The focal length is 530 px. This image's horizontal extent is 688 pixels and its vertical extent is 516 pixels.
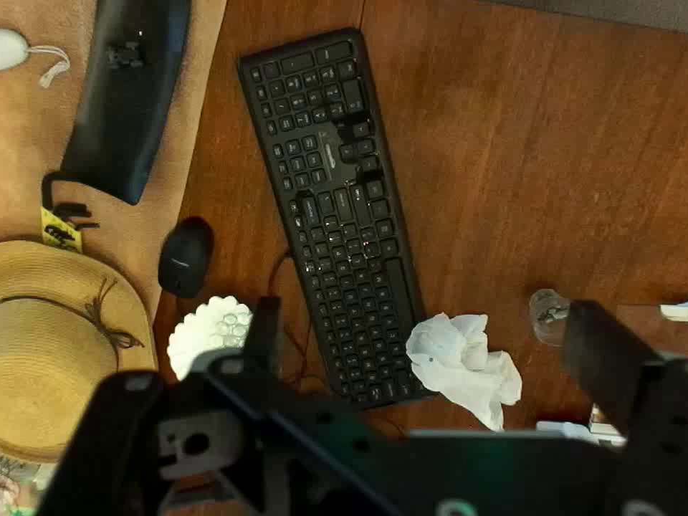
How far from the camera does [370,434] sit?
88 mm

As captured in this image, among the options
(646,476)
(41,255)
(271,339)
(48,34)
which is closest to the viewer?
(646,476)

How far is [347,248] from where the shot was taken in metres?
0.609

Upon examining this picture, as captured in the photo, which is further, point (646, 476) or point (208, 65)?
point (208, 65)

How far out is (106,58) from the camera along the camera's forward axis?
0.573 metres

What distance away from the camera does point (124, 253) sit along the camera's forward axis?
66.8 cm

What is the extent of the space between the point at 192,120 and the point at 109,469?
0.569m

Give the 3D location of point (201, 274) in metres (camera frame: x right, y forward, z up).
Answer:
(-0.172, 0.629, -0.020)

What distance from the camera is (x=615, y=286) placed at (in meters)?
0.605

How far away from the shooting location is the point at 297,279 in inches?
25.55

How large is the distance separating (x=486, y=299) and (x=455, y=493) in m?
0.577

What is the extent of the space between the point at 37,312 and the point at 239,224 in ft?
0.886

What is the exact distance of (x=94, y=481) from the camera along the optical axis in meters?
0.080

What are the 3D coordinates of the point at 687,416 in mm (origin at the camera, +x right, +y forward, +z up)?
(60, 95, -28)

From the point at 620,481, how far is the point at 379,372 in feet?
1.951

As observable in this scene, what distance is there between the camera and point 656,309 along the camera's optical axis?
0.608 meters

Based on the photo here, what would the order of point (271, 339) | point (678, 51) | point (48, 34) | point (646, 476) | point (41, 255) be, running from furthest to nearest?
point (41, 255) → point (48, 34) → point (678, 51) → point (271, 339) → point (646, 476)

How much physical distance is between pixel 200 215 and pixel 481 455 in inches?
23.20

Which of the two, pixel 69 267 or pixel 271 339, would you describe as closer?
pixel 271 339

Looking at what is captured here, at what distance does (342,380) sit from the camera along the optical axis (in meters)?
0.671

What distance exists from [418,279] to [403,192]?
0.107 meters

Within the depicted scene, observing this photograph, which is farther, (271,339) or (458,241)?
(458,241)

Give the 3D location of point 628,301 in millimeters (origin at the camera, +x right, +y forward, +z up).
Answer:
(321, 609, -49)
